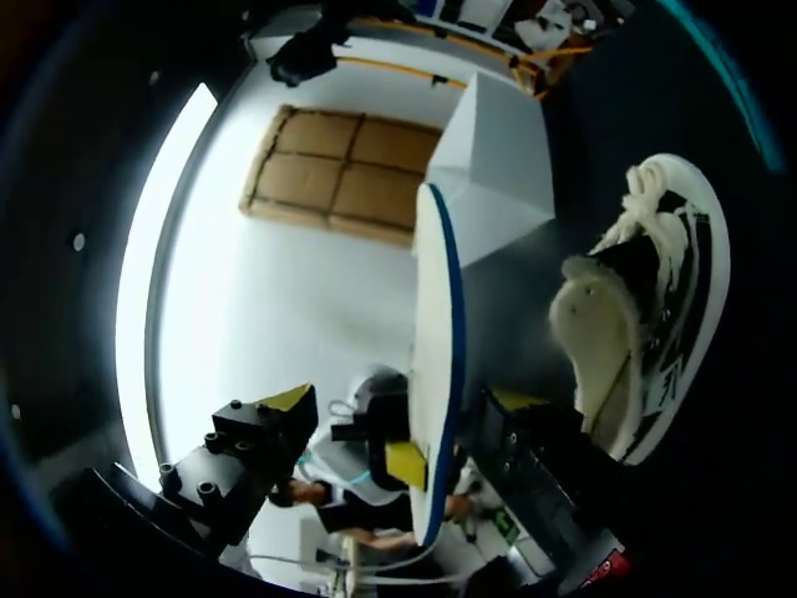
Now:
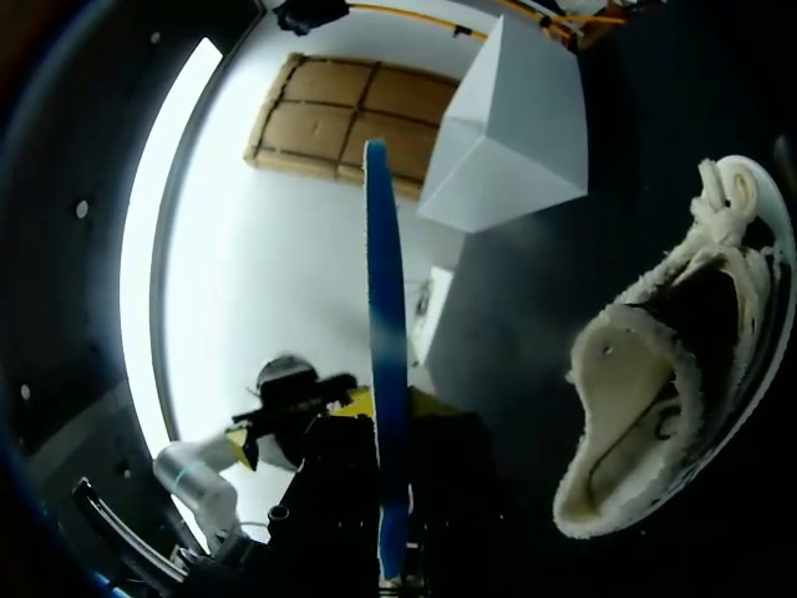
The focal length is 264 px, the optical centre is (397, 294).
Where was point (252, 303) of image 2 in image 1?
[248, 350]
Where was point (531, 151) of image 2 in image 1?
[506, 189]
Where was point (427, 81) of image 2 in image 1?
[409, 131]
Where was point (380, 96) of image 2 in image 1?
[366, 147]
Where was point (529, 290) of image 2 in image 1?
[516, 306]
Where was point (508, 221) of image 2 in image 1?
[492, 252]
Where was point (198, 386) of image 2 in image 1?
[194, 433]
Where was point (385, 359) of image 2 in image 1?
moved
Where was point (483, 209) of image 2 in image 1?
[470, 244]
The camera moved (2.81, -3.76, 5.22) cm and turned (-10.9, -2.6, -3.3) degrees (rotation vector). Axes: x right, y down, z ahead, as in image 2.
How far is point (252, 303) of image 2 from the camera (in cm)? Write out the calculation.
In image 1: (248, 350)
Lens distortion: too large to triangulate
Depth ≈ 148.6 cm
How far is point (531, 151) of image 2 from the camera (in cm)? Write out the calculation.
In image 1: (506, 189)
Lens distortion: too large to triangulate
Depth ≈ 21.7 cm
